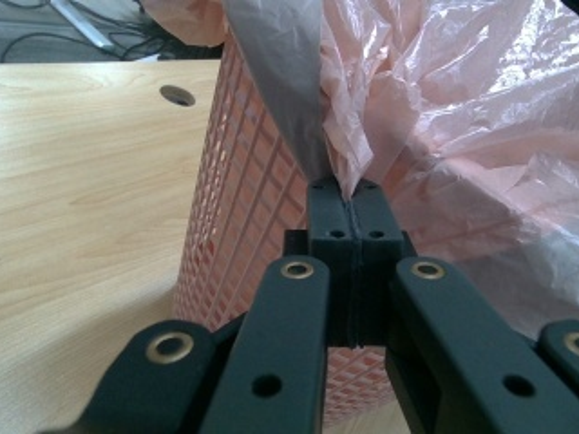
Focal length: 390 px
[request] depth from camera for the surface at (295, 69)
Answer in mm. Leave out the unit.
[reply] 108
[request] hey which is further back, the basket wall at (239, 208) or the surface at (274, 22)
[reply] basket wall at (239, 208)
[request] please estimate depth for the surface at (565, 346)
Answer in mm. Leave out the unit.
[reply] 55
